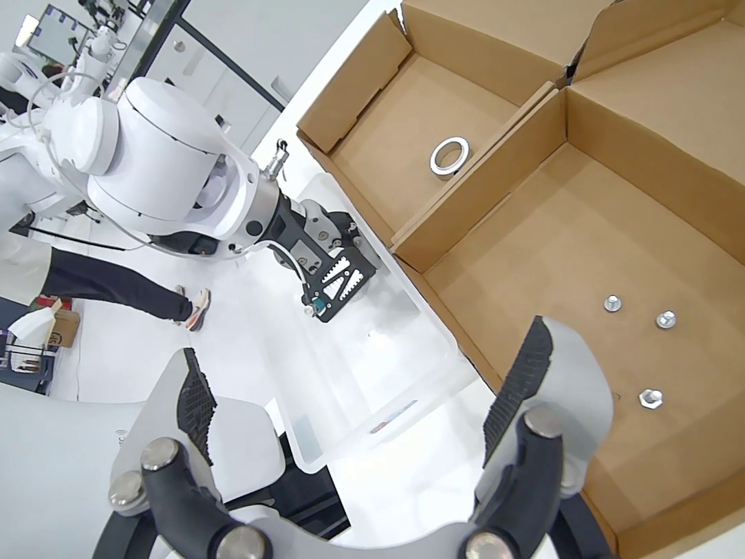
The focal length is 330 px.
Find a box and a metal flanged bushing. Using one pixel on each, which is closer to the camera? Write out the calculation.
Box: at (66, 325), depth ≈ 362.0 cm
Metal flanged bushing: at (455, 144), depth ≈ 39.9 cm
Depths: 39.9 < 362.0
Closer: metal flanged bushing
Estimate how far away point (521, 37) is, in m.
0.317
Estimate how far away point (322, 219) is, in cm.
34.7
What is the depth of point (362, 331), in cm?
43.5
